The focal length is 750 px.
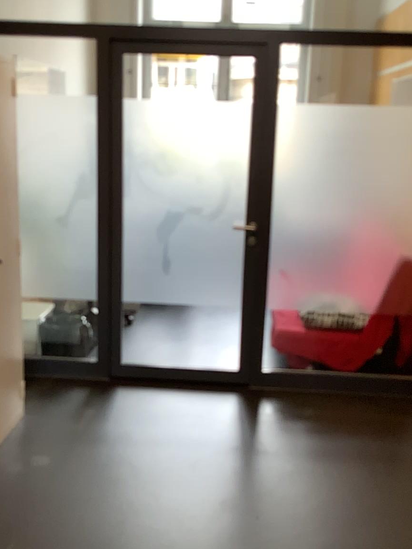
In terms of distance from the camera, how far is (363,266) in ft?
14.9

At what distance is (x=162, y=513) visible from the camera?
10.3 feet

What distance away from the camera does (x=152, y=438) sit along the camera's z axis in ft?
12.7

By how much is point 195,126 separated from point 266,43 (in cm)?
62

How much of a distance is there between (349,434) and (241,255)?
1.24 meters

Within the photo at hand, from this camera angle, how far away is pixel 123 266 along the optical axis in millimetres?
4650

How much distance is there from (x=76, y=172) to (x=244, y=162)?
102 cm

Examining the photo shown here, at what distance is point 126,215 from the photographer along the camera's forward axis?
4.58m

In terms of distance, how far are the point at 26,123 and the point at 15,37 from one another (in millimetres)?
485

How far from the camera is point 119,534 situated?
9.74 ft

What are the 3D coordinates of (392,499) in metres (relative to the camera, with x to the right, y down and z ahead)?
(0.83, 1.00, 3.32)

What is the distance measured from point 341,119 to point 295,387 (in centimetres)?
164

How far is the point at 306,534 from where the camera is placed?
302 cm

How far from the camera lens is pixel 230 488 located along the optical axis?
3382mm

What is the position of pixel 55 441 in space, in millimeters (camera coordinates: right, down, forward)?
(-766, 850, 3787)

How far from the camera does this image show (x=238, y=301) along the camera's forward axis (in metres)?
4.62

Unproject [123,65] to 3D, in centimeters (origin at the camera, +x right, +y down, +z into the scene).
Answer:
(-48, -122, 443)
